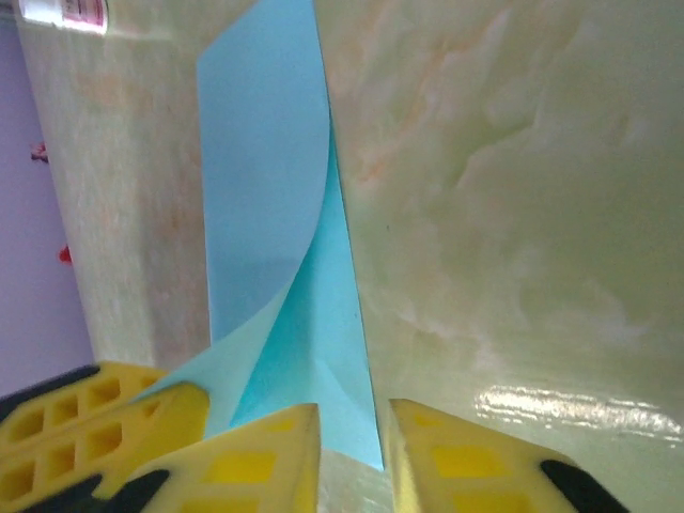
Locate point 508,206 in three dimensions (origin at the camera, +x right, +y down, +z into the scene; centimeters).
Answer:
(4.3, -1.3, 11.0)

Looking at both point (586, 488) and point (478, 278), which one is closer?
point (586, 488)

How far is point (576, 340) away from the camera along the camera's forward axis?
10.3cm

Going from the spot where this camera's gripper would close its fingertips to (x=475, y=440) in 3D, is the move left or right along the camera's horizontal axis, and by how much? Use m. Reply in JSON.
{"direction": "right", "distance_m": 0.021}

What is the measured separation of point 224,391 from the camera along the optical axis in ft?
0.505

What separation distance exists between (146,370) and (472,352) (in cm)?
11.1

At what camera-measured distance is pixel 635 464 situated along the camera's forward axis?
9.8cm

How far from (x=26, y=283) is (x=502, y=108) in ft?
2.522

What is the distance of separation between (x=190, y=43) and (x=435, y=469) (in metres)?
0.240

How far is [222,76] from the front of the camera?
0.205 meters

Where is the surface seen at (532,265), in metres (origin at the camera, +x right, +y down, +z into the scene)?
(0.049, 0.002, 0.108)

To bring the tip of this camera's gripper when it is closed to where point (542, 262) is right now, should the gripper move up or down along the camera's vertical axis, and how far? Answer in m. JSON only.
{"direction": "up", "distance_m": 0.035}

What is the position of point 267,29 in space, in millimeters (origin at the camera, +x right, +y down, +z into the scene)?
(-32, -95, 172)

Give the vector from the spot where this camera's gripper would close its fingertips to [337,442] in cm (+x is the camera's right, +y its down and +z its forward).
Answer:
(-0.5, 4.6, 9.1)

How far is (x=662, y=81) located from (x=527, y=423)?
0.090 metres

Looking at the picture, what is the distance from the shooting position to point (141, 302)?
15.09 inches

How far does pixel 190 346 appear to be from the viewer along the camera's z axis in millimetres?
308

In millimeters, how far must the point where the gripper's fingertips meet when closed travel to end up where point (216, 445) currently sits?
32

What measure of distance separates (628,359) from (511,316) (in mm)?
29

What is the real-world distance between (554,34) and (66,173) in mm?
603

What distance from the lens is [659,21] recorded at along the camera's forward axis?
81 millimetres

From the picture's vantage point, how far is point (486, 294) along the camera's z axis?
11.9cm

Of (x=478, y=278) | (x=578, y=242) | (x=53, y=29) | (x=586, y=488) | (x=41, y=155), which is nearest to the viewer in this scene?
(x=586, y=488)

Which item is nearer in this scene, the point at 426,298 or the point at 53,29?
the point at 426,298

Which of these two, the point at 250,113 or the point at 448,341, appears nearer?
the point at 448,341

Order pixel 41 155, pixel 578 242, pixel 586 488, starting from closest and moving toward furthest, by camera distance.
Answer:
pixel 586 488
pixel 578 242
pixel 41 155

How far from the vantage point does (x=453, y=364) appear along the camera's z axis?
133mm
